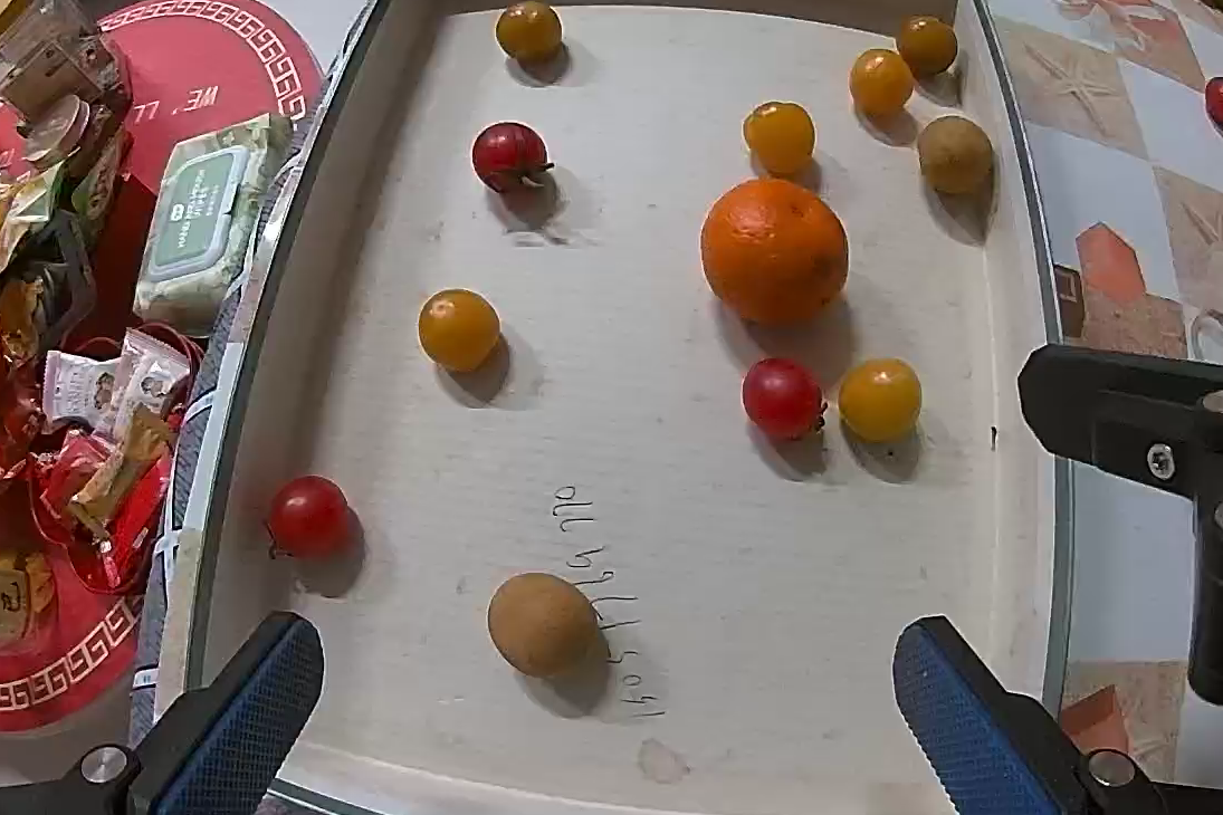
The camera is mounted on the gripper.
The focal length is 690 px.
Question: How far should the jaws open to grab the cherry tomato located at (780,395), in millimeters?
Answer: About 20 mm across.

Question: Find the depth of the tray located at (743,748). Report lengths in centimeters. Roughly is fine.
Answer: Roughly 16 cm.

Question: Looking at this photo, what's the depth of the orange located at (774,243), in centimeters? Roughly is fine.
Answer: Around 16 cm.

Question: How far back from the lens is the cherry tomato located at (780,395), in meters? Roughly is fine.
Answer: 0.16 m from the camera.

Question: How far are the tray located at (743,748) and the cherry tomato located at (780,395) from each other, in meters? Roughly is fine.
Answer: They're about 0.09 m apart.

